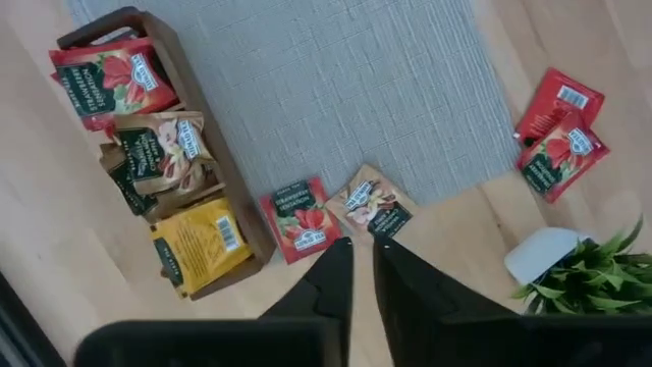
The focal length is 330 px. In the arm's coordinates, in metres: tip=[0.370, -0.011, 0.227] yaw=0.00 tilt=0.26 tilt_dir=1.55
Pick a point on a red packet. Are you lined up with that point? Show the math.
Red packet: pixel (102, 75)
Going straight down, the gripper lands at: (338, 187)
Error right in the picture: about -0.193 m
Error up in the picture: about 0.098 m
Picture right, in the arm's axes = (cos(yaw), sin(yaw)) = (cos(0.00), sin(0.00)) = (1.000, 0.000)
Picture up, in the arm's axes = (-sin(yaw), cos(yaw)) = (0.000, 1.000)
Move = error right * picture right + error up * picture up = -0.193 * (1.000, 0.000) + 0.098 * (0.000, 1.000) = (-0.193, 0.098) m
New position = tip + move = (0.370, -0.011) + (-0.193, 0.098) = (0.177, 0.087) m
Distance to move = sqrt((-0.193)^2 + 0.098^2) = 0.216 m
Lined up (within 0.02 m)? 0.216 >= 0.02, so no
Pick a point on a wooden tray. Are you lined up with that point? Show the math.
Wooden tray: pixel (208, 143)
Going straight down, the gripper lands at: (338, 187)
Error right in the picture: about -0.115 m
Error up in the picture: about 0.044 m
Picture right, in the arm's axes = (cos(yaw), sin(yaw)) = (cos(0.00), sin(0.00)) = (1.000, 0.000)
Picture up, in the arm's axes = (-sin(yaw), cos(yaw)) = (0.000, 1.000)
Move = error right * picture right + error up * picture up = -0.115 * (1.000, 0.000) + 0.044 * (0.000, 1.000) = (-0.115, 0.044) m
New position = tip + move = (0.370, -0.011) + (-0.115, 0.044) = (0.255, 0.033) m
Distance to move = sqrt((-0.115)^2 + 0.044^2) = 0.123 m
Lined up (within 0.02 m)? 0.123 >= 0.02, so no
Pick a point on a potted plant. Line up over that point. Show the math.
Potted plant: pixel (586, 275)
Going straight down, the gripper lands at: (338, 187)
Error right in the picture: about 0.184 m
Error up in the picture: about -0.060 m
Picture right, in the arm's axes = (cos(yaw), sin(yaw)) = (cos(0.00), sin(0.00)) = (1.000, 0.000)
Picture up, in the arm's axes = (-sin(yaw), cos(yaw)) = (0.000, 1.000)
Move = error right * picture right + error up * picture up = 0.184 * (1.000, 0.000) + (-0.060) * (0.000, 1.000) = (0.184, -0.060) m
New position = tip + move = (0.370, -0.011) + (0.184, -0.060) = (0.554, -0.071) m
Distance to move = sqrt(0.184^2 + (-0.060)^2) = 0.194 m
Already lined up (within 0.02 m)? 0.194 >= 0.02, so no
